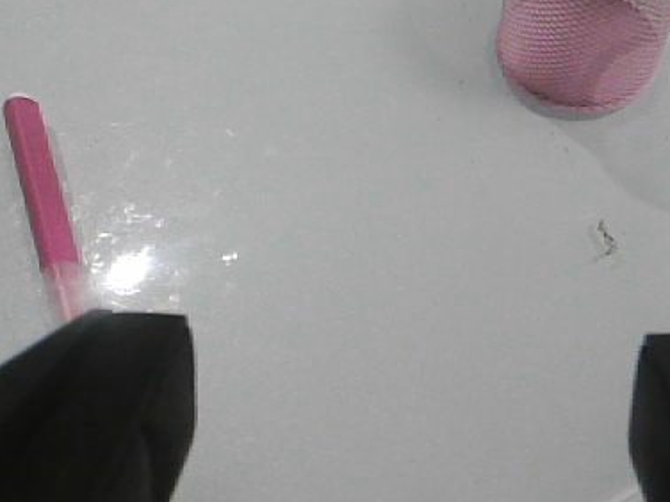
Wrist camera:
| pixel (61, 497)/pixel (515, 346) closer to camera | Pixel (61, 497) |
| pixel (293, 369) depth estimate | 14.2 inches |
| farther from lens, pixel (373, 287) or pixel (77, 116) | Pixel (77, 116) |
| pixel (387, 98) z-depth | 16.5 inches |
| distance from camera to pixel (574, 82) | 15.2 inches |
